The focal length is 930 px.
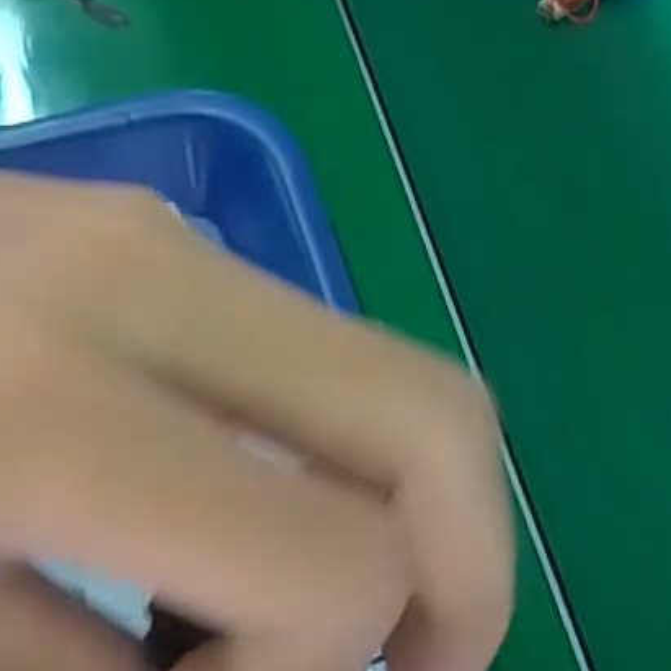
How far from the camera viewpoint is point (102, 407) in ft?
0.320

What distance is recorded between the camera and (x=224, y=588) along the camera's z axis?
0.100 metres

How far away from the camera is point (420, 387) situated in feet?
0.377

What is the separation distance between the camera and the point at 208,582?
0.099 m

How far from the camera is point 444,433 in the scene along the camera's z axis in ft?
0.375

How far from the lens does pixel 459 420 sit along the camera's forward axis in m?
0.115

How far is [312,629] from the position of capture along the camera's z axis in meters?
0.100

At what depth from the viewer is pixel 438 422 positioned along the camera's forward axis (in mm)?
114
